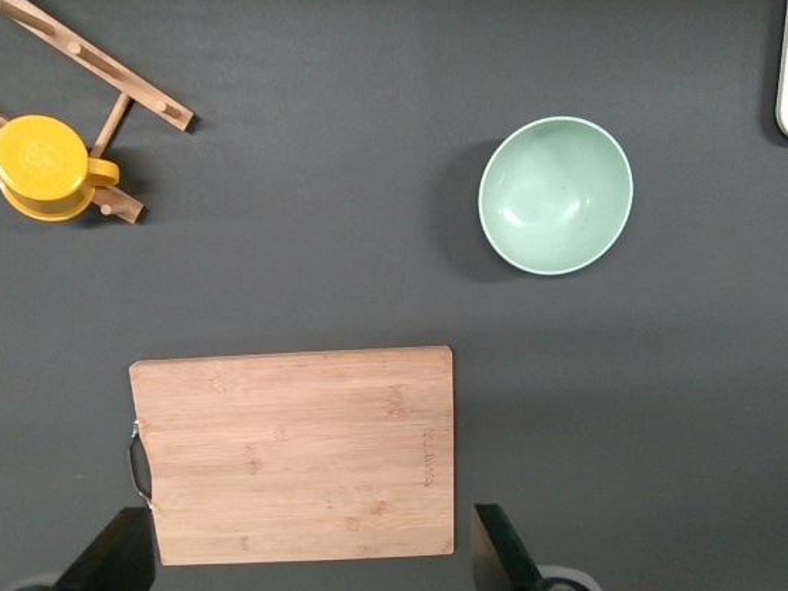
[request] The green bowl less wide than 6 centimeters? Yes or no?
[reply] no
[request] distance from camera to the green bowl?
[reply] 51.2 centimeters
[request] Find the distance between the yellow cup and the camera.
[reply] 42.8 centimeters
